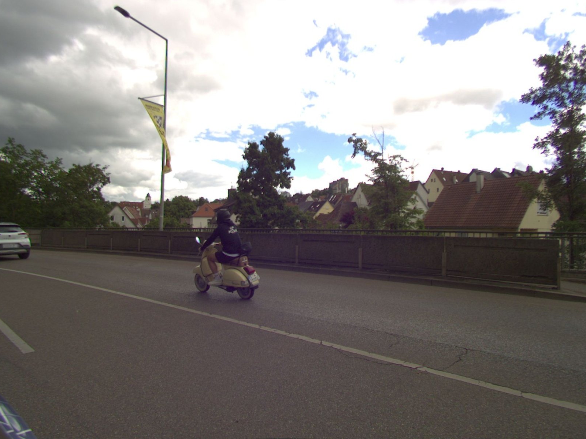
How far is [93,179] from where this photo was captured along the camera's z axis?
3096cm

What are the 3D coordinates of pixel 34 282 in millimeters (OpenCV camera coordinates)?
(-6743, 1602, 9389)

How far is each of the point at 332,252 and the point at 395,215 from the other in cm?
718

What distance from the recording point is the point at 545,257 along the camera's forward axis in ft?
23.6

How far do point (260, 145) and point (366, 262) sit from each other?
1455cm

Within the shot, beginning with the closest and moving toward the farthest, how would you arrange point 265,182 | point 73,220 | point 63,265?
1. point 63,265
2. point 265,182
3. point 73,220

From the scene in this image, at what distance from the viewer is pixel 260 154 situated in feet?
71.1

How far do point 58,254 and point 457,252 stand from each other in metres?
18.1

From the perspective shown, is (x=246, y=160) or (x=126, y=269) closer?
(x=126, y=269)

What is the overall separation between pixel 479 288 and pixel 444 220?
35.3m

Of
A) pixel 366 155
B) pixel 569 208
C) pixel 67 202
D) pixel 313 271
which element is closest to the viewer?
pixel 313 271

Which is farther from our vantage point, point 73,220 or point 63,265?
point 73,220

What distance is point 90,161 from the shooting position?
107 feet

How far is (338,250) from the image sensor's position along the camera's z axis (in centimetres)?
1012

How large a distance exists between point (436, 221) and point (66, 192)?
36572 millimetres

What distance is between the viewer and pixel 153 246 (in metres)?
15.2

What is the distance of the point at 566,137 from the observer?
1498 cm

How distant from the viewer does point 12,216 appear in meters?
35.1

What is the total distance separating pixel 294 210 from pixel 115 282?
13663 mm

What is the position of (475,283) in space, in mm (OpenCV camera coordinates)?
(3776, 1291, 7686)

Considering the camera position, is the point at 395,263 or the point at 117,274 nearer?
the point at 395,263

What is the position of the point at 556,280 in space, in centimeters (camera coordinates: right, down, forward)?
(501, 112, 707)

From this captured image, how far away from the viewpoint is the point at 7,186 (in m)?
31.8
